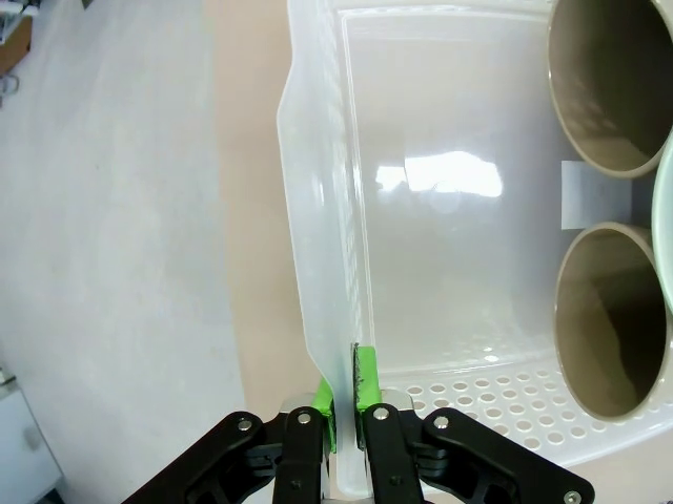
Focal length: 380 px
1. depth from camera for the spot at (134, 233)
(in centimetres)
126.5 cm
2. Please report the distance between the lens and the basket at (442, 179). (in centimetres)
20.2 cm
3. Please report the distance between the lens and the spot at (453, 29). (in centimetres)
18.1 cm
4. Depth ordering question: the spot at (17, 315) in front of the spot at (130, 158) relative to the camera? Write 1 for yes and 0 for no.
0
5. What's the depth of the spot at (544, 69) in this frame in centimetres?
17.8 cm
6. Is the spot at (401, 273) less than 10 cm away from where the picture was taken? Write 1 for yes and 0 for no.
0
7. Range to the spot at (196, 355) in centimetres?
129.9 cm
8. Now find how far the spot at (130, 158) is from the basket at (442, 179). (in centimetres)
132.1 cm
